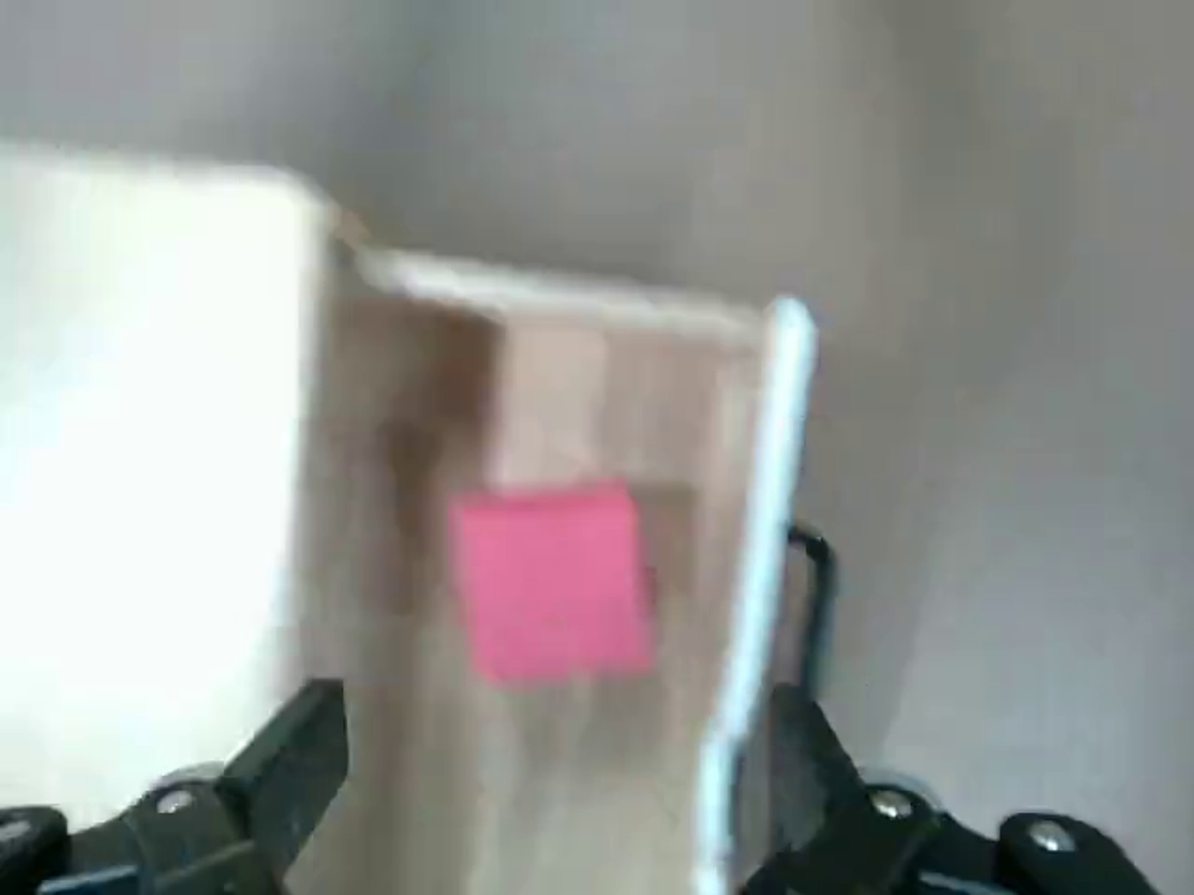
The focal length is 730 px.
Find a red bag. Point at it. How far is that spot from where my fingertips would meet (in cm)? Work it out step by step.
Where the fingertips would meet: at (561, 692), depth ~ 15.6 cm
Red bag: at (556, 578), depth ~ 26.3 cm
Forward = object depth - fingertip depth = 26.3 - 15.6 = 10.7 cm
Right of the fingertips ~ -0.7 cm
Down from the fingertips ~ -0.7 cm
Distance = sqrt(forward**2 + right**2 + down**2) = sqrt(10.7**2 + (-0.7)**2 + (-0.7)**2) = 10.7 cm
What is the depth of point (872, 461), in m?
0.38
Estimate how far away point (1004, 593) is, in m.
0.38
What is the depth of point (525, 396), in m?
0.37
